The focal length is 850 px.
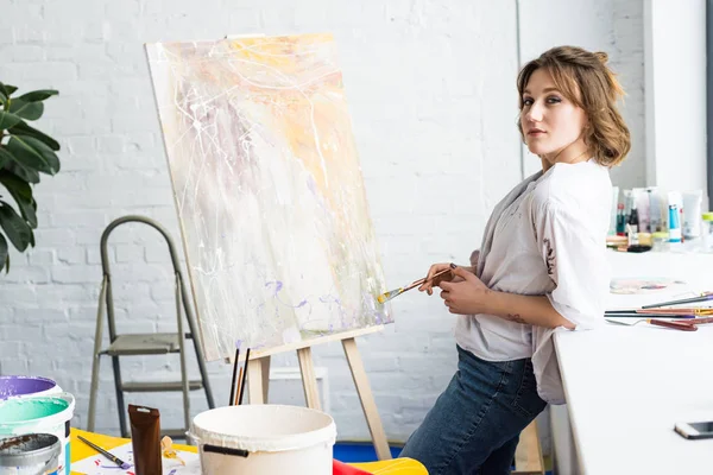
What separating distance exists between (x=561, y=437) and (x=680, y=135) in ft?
4.33

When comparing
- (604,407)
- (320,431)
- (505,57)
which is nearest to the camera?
(320,431)

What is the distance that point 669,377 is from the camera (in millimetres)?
1388

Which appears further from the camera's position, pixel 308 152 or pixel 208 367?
pixel 208 367

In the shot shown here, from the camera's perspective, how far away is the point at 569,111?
1792mm

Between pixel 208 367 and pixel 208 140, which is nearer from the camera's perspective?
pixel 208 140

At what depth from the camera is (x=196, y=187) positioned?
221cm

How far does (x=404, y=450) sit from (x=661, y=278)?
0.95 metres

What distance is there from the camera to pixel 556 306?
171cm

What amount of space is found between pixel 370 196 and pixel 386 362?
683 millimetres

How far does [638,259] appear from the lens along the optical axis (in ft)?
9.25

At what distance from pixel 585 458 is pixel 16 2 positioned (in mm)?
3210

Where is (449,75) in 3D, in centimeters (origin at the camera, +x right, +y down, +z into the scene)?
(37, -64, 333)

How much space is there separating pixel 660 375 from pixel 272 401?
233cm

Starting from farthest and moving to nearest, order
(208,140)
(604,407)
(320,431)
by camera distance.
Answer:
(208,140)
(604,407)
(320,431)

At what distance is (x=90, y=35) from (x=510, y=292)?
2.37 m

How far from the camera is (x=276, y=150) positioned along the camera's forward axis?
2.32 metres

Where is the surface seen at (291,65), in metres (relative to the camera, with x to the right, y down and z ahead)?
(-0.18, -0.49, 2.41)

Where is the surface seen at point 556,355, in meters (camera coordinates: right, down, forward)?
(0.39, 0.23, 1.66)

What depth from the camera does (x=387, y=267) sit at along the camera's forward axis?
3449 millimetres

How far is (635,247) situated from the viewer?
3000 mm

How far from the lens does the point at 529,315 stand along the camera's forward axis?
1.75 meters
